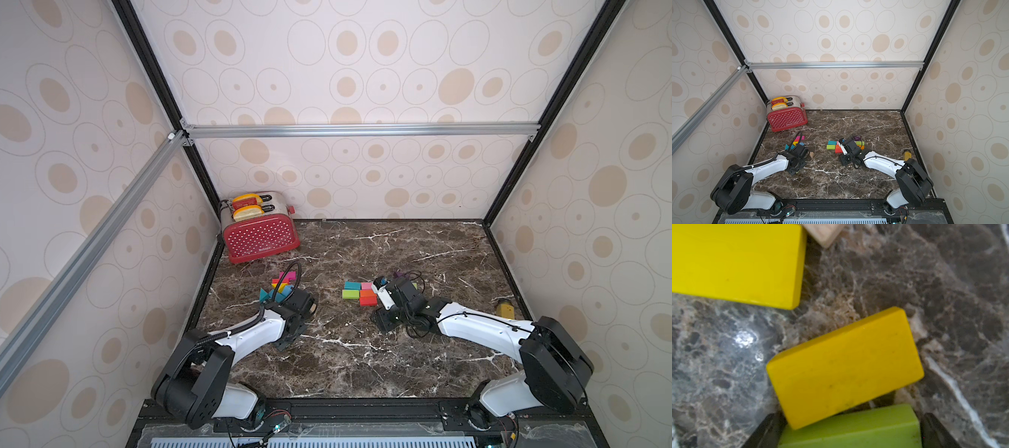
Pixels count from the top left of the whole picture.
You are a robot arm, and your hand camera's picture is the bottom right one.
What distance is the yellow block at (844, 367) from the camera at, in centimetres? about 8.3 centimetres
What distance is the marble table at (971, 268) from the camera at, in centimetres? about 9.4 centimetres
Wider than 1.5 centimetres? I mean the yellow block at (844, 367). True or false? true
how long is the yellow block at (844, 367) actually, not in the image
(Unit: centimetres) about 5.9 centimetres
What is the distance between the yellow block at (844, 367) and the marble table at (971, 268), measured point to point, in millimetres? about 71 millimetres
